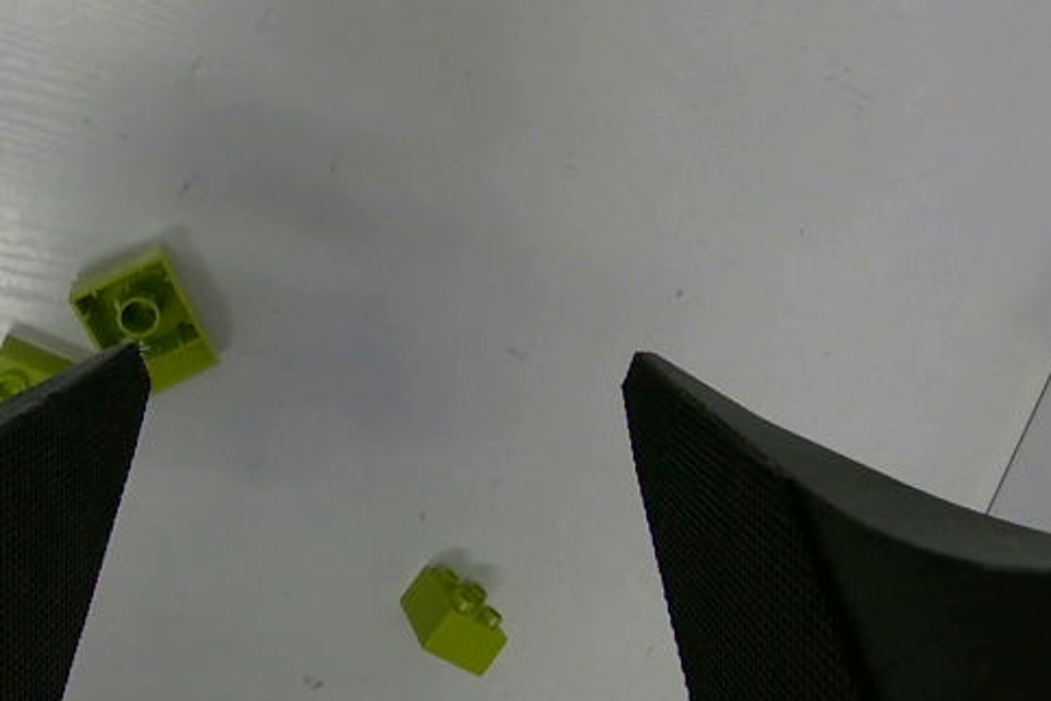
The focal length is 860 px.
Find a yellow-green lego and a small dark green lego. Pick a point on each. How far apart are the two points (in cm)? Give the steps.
Yellow-green lego: pixel (458, 625), depth ≈ 32.8 cm
Small dark green lego: pixel (135, 299), depth ≈ 26.9 cm
Difference across the image ≈ 16.6 cm
Depth difference = 32.8 - 26.9 = 5.9 cm
Total distance = sqrt(difference across the image^2 + depth difference^2) = sqrt(16.6^2 + 5.9^2) = 17.6 cm
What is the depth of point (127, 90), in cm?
27.3
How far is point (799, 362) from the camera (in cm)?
38.8
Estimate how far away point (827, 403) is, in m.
0.400
